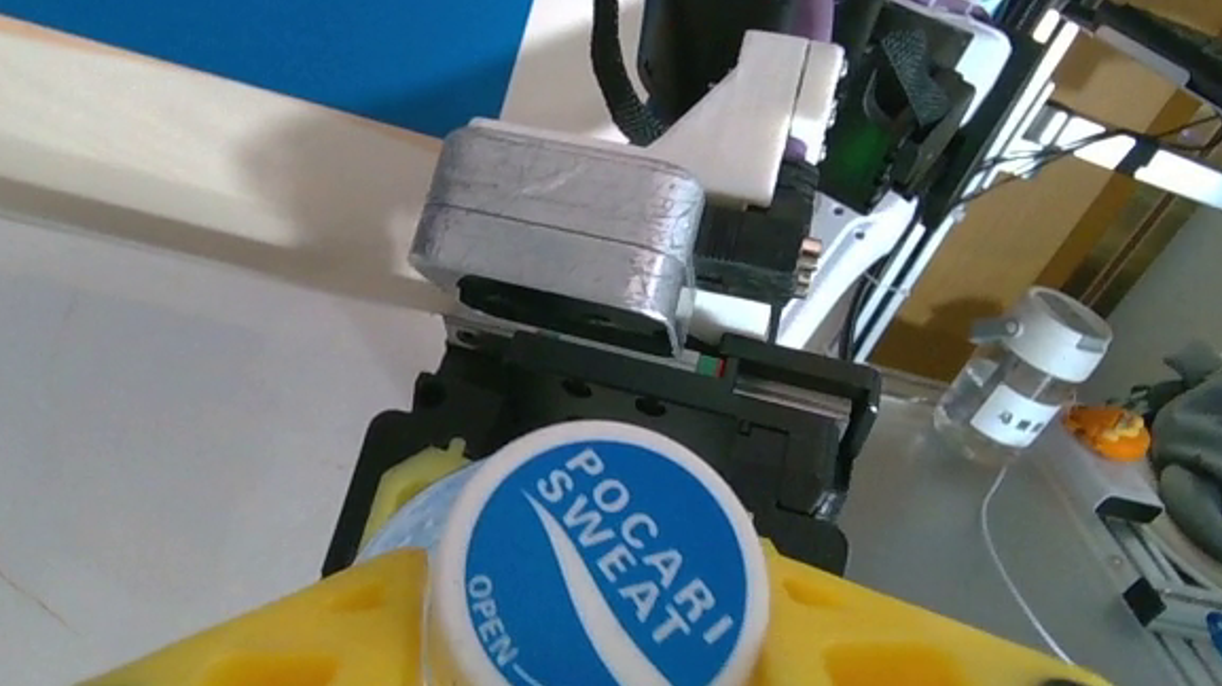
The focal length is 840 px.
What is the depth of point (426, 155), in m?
0.697
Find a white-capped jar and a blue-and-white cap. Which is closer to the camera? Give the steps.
White-capped jar: at (1034, 367), depth ≈ 69.8 cm
Blue-and-white cap: at (596, 572), depth ≈ 7.0 cm
Comparison: 7.0 < 69.8
Closer: blue-and-white cap
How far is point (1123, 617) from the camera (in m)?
0.652
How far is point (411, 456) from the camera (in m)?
0.167
